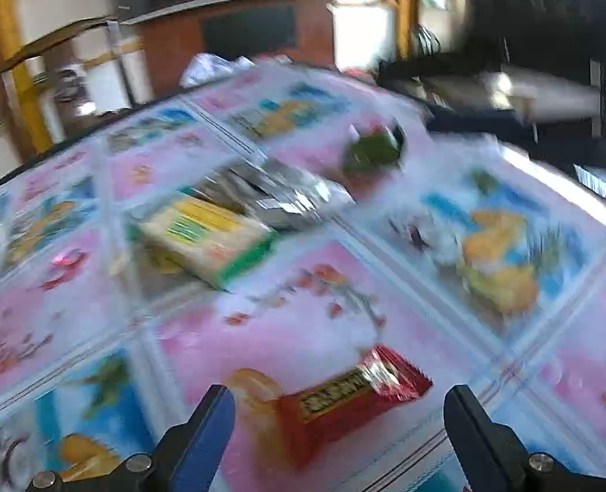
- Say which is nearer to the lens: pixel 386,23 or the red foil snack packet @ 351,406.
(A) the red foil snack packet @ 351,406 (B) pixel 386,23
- A
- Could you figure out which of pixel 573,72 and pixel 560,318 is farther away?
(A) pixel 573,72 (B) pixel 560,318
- B
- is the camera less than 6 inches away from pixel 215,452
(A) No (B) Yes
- B
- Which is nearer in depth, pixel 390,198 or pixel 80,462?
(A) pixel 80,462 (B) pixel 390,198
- A
